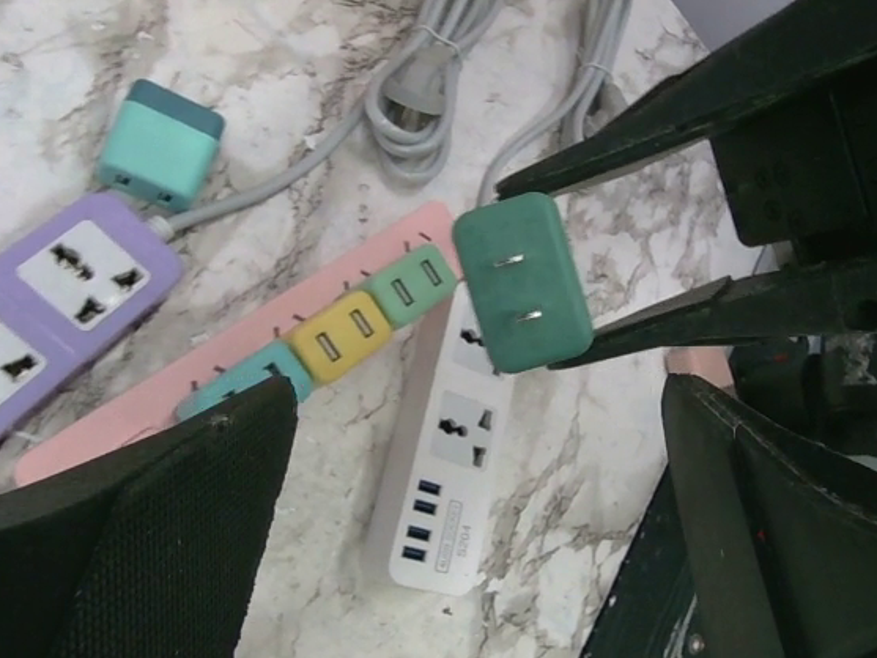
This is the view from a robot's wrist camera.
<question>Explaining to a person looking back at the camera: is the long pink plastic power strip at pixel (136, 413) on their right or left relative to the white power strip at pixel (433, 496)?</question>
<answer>Right</answer>
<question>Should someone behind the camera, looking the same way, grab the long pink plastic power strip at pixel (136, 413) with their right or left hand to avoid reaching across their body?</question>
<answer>Left</answer>
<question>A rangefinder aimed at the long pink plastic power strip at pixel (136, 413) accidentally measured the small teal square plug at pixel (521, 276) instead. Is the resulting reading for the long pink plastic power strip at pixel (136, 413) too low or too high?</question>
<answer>Too low</answer>
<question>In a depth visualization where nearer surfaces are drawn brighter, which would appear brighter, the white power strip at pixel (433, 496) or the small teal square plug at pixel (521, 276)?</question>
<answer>The small teal square plug</answer>
